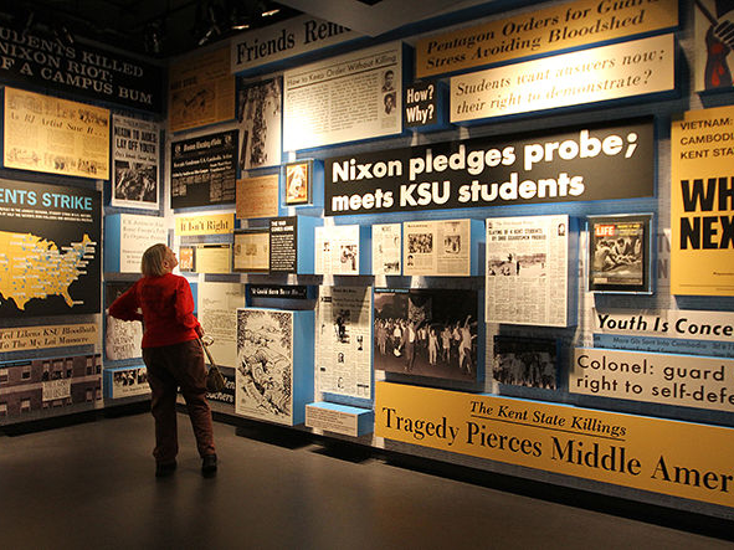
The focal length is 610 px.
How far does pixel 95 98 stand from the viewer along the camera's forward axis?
5.28m

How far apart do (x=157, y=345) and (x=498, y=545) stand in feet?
7.35

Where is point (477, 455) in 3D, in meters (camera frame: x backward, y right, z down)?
(-3.66, 0.67, 1.08)

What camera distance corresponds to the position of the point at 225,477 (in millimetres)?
3771

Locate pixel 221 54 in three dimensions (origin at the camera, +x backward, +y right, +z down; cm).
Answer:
(-528, -126, -192)

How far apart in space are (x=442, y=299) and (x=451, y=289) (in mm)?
86

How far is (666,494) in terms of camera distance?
3.14 metres

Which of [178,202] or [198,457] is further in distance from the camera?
[178,202]

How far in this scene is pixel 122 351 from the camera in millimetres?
5442

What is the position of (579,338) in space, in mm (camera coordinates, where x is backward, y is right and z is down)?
(-3419, 1197, 357)

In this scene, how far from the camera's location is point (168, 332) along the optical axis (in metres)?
3.70

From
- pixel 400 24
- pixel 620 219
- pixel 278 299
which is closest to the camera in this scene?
pixel 620 219

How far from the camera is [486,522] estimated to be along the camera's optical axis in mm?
3116

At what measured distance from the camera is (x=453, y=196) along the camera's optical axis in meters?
3.86

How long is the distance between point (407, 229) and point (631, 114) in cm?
145

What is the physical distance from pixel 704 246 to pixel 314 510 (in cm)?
242

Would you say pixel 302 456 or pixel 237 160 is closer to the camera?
pixel 302 456

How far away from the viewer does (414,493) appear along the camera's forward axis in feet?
11.6

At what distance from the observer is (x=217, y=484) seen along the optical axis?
3633 millimetres

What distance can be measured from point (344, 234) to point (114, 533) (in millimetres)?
2289

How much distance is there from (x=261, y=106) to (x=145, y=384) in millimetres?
2719

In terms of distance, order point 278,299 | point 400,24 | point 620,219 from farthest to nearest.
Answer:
point 278,299 → point 400,24 → point 620,219

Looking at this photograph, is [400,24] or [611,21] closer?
[611,21]
